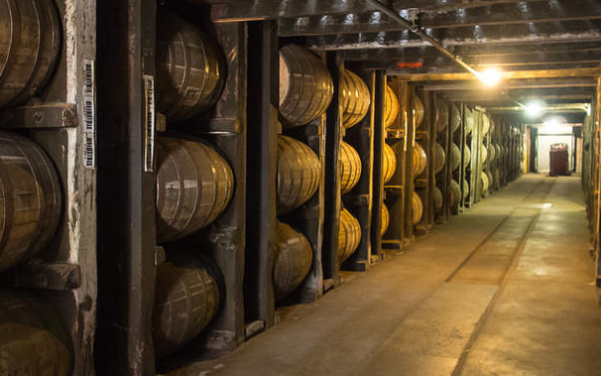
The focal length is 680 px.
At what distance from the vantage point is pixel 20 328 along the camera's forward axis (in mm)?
3558

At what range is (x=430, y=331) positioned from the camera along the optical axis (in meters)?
6.49

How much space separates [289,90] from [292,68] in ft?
0.75

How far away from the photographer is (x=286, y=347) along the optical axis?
5.96 meters

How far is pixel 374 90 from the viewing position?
32.6ft

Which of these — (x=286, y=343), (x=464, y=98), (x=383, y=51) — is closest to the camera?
(x=286, y=343)

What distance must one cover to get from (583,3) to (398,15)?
1.63 m

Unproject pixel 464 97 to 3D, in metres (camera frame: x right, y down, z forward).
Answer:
(3.55, -1.96, 14.93)

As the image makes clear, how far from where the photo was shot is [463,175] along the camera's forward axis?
1730cm

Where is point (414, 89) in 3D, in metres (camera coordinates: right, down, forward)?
(2.03, -1.76, 12.28)

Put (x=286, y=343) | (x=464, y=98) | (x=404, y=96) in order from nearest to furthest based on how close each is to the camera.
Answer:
(x=286, y=343), (x=404, y=96), (x=464, y=98)

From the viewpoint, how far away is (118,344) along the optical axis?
15.2 feet

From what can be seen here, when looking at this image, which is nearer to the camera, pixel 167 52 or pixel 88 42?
pixel 88 42

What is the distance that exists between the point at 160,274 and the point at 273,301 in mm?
1766

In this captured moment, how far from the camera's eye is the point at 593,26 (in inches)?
269

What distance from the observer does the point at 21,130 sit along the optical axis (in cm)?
424

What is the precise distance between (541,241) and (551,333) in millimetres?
6208

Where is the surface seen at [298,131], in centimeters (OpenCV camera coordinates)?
(-3, -68, 815)

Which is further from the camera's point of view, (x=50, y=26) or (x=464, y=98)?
(x=464, y=98)

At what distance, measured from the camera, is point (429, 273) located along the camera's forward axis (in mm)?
9271

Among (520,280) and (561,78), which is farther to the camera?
(561,78)

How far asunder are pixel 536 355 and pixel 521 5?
2.98 metres

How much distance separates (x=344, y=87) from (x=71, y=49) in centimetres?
502
